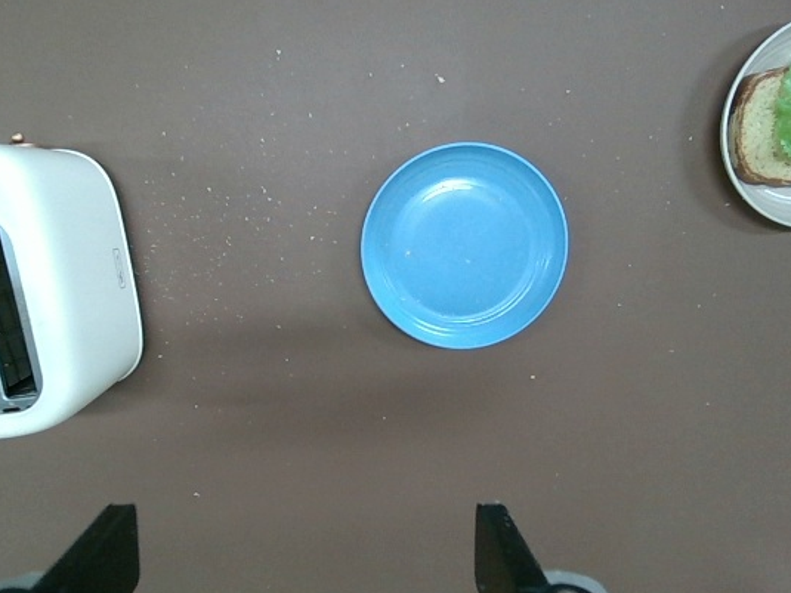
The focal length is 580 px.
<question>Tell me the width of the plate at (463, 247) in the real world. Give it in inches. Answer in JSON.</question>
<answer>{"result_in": 7.8}</answer>
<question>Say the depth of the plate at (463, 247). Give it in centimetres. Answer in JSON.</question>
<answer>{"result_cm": 56.5}</answer>
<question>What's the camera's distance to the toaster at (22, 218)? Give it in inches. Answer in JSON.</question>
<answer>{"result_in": 16.0}</answer>
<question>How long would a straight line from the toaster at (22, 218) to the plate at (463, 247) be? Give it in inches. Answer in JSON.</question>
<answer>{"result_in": 15.0}</answer>
